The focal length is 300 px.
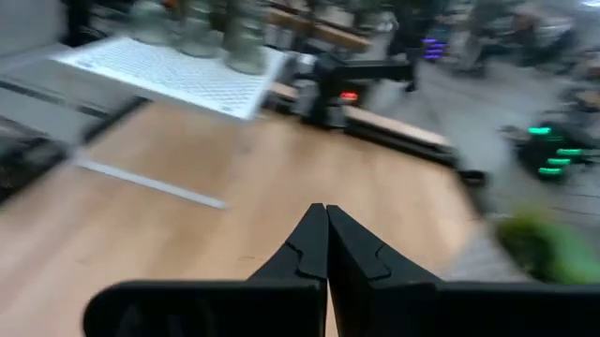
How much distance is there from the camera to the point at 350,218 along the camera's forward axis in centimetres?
9.2

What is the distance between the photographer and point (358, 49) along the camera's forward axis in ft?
5.87

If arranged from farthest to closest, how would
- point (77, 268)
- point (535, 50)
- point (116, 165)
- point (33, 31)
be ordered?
point (535, 50) > point (33, 31) > point (116, 165) > point (77, 268)

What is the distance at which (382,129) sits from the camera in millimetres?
788

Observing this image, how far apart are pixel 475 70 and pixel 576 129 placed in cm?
261.6

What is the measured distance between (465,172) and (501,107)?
4.98 metres

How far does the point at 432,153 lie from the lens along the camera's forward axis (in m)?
0.76

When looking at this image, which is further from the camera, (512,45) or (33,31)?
(512,45)

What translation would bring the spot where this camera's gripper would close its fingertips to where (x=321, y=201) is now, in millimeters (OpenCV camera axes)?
(27, 39, 408)

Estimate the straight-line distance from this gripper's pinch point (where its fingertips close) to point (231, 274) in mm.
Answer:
290

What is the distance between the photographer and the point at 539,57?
4.76 m

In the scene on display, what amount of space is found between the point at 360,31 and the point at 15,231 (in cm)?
200.8

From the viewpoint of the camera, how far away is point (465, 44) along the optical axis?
508.2 cm

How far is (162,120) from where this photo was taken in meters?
0.58

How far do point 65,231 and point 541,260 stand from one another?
526mm

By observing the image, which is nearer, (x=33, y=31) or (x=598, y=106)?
(x=33, y=31)

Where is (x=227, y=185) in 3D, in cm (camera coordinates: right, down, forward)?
(-11.4, 2.9, 48.5)

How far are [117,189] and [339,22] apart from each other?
6.243ft

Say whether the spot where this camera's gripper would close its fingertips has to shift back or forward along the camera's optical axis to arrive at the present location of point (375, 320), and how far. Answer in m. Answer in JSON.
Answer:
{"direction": "back", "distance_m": 0.052}

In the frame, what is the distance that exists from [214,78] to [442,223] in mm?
471

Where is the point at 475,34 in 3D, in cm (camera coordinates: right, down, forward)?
(290.2, -218.8, 494.1)

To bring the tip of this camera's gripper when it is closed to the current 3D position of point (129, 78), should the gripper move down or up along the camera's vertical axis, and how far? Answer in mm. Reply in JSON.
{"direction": "up", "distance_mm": 124}

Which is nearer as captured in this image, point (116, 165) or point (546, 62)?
point (116, 165)

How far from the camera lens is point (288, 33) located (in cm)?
193.1

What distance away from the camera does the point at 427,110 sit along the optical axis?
12.209 ft

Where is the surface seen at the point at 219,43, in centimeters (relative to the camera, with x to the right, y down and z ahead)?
(-12.3, -19.4, 47.4)

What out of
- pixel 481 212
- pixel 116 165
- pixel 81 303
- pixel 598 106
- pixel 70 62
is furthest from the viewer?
pixel 598 106
